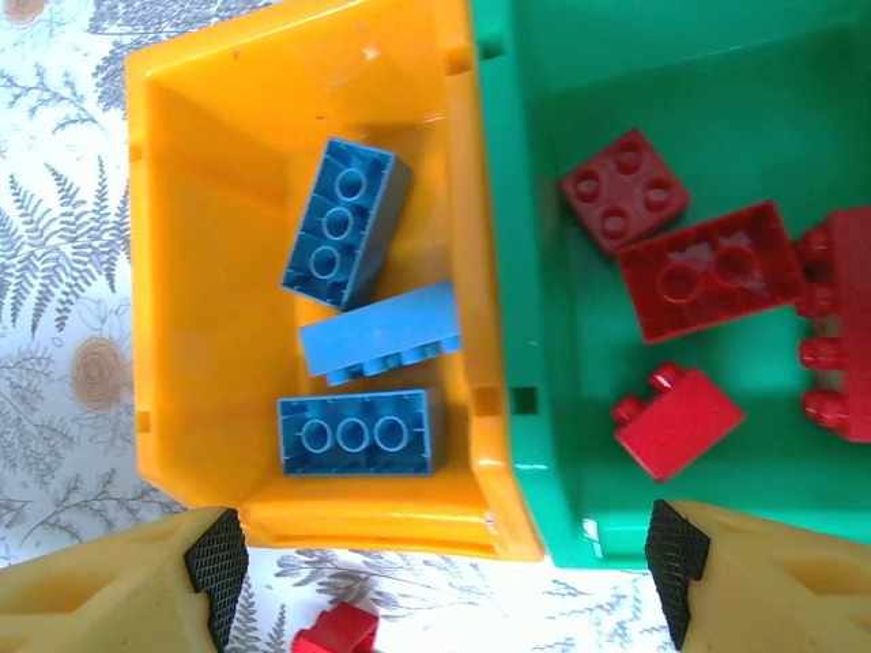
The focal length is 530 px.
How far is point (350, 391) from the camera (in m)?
0.23
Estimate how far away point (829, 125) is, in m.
0.17
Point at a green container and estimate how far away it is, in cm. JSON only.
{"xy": [749, 91], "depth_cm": 18.1}
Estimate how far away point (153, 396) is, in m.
0.17
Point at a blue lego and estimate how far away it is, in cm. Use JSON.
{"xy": [361, 182], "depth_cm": 21.5}
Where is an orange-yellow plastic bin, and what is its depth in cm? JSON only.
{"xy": [237, 102], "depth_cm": 19.5}
